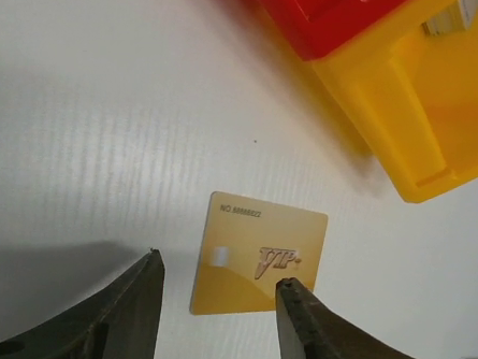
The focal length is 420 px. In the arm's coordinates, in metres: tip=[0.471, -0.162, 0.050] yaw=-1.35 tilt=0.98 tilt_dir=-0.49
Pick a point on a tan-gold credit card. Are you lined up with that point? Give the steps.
Tan-gold credit card: at (260, 242)
Spot straight below the gripper: (175, 271)
Error right in the picture ≈ 0.049 m
Error up in the picture ≈ 0.004 m
Picture right, in the arm's axes = (cos(yaw), sin(yaw)) = (cos(-1.35), sin(-1.35)) = (0.219, -0.976)
Picture up, in the arm's axes = (-sin(yaw), cos(yaw)) = (0.976, 0.219)
Move = error right × picture right + error up × picture up = 0.049 × (0.219, -0.976) + 0.004 × (0.976, 0.219) = (0.015, -0.047) m
Goal = tip + move = (0.471, -0.162) + (0.015, -0.047) = (0.486, -0.209) m
Distance to move = √(0.015² + (-0.047)²) = 0.049 m
Lined up (within 0.02 m)? 0.049 ≥ 0.02, so no
